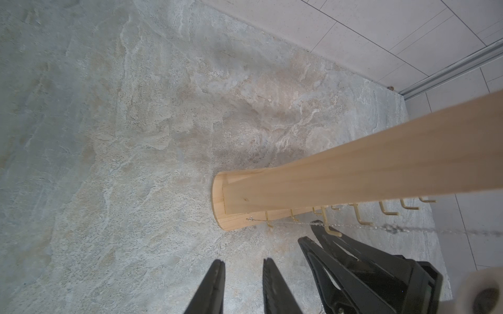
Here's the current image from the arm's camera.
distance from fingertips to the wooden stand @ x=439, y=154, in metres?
Looks like 0.093 metres.
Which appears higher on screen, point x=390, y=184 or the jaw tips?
Point x=390, y=184 is higher in the photo.
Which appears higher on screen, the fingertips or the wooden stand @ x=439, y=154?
The wooden stand @ x=439, y=154 is higher in the 2D image.
